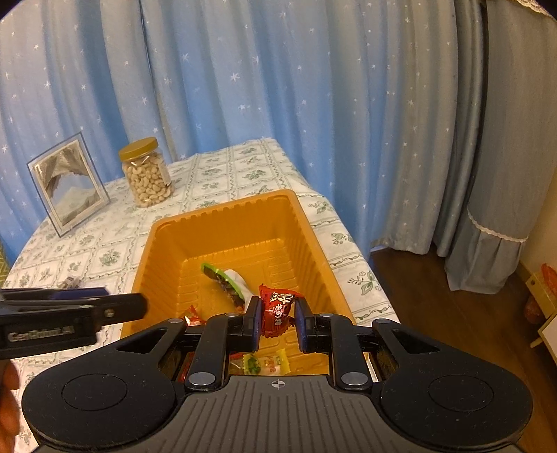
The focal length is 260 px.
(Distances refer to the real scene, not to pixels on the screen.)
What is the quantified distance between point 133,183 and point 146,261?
1.017 ft

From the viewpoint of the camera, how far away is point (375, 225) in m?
1.252

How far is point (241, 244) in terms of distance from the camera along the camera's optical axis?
38.6 cm

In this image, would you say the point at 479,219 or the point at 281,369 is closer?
the point at 281,369

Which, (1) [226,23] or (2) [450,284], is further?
(2) [450,284]

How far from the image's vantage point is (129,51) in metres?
0.509

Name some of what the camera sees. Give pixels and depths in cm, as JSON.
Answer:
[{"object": "small red candy", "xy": [279, 310], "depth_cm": 13.5}]

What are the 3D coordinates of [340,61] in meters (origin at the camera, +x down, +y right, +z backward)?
(-0.583, 0.206, -0.685)

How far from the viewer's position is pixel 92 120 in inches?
25.49

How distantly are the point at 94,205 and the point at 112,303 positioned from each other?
56.9 centimetres

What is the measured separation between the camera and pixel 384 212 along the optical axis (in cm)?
121.8

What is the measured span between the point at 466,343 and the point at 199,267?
1158 millimetres

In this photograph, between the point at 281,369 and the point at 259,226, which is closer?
the point at 281,369

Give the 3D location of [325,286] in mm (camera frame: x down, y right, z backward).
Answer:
(40, 43, -229)

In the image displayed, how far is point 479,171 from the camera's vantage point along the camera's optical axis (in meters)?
0.827

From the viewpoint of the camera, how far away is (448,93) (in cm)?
75.0

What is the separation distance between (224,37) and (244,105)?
0.781ft

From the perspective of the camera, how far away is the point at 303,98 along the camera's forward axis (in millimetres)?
798
